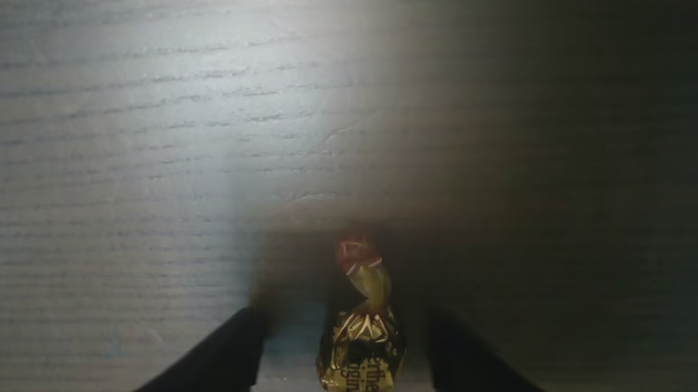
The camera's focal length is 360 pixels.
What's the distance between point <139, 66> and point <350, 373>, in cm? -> Approx. 7.9 cm
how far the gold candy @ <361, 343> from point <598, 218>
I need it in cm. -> Approx. 6.2 cm
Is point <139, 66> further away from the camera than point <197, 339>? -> Nope
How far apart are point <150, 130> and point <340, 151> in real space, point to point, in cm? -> Approx. 4.1 cm
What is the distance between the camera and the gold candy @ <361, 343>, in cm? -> Approx. 7.8 cm
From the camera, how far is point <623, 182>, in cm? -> Approx. 8.1 cm
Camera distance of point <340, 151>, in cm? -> Approx. 7.9 cm
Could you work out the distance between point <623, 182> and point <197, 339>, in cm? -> Approx. 11.2 cm
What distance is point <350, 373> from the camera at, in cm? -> Approx. 7.9 cm
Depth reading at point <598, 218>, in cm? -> Approx. 8.4 cm
